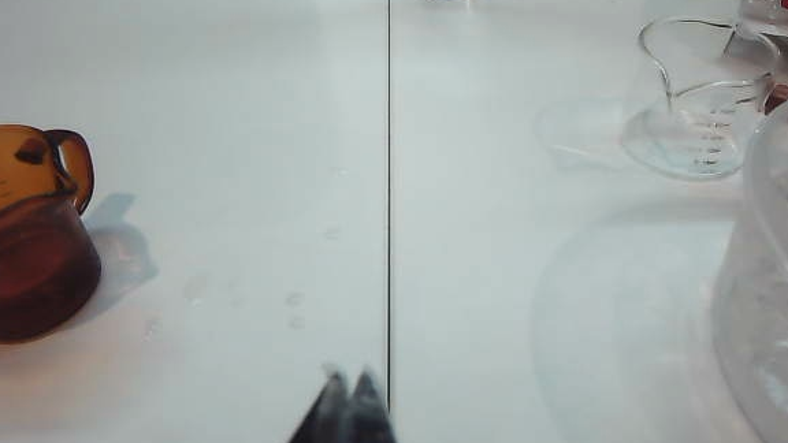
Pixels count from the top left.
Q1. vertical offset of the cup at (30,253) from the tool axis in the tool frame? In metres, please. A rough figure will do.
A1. The gripper should go 0.07 m down.

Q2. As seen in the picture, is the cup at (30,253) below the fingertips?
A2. No.

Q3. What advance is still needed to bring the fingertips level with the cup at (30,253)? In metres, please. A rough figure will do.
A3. I'd say 0.10 m.

